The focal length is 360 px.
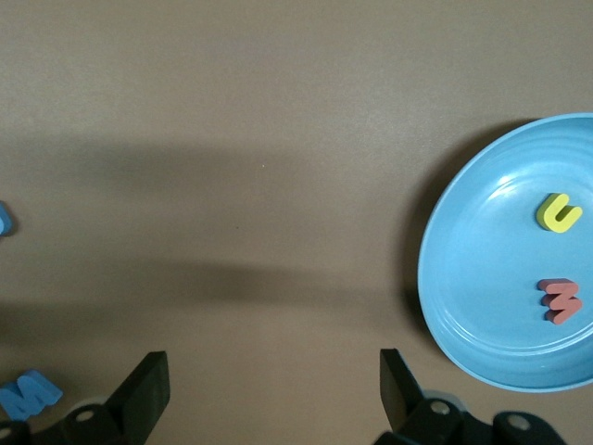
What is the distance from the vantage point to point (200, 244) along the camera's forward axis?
25.3 cm

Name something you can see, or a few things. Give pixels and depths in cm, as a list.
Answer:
- blue plate (462, 278): 26.0 cm

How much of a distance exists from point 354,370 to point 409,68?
22.3 centimetres

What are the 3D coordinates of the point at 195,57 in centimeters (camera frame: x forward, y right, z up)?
(22.8, -6.6, 10.7)

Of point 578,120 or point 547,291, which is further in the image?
point 547,291

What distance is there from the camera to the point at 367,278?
10.37 inches

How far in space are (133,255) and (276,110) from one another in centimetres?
14.2

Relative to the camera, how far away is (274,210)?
0.25 m

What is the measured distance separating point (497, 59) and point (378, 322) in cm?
20.0

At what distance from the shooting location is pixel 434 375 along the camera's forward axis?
0.927 feet

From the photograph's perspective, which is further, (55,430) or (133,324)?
(133,324)

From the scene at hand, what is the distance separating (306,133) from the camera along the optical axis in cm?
24.1

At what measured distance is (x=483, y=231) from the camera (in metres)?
0.25

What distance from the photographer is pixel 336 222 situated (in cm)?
25.4

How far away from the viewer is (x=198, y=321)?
10.45 inches

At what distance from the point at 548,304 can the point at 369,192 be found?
0.16 meters

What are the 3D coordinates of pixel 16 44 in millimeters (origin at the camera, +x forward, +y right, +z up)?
(222, -176, 112)
